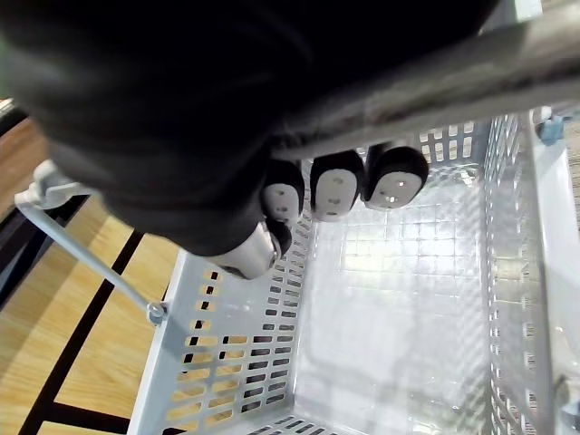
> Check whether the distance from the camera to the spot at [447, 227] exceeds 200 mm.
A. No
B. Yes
B
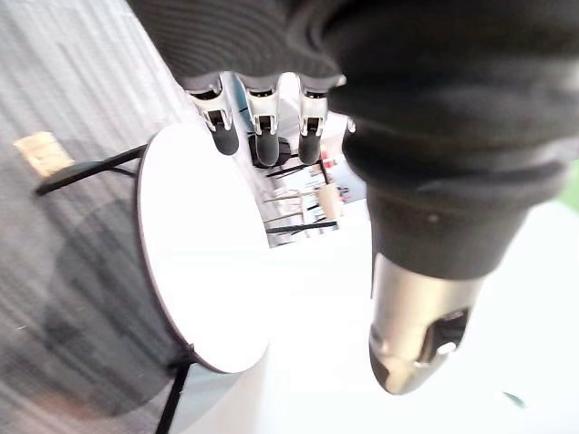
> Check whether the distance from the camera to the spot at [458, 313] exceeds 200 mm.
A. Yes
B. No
B
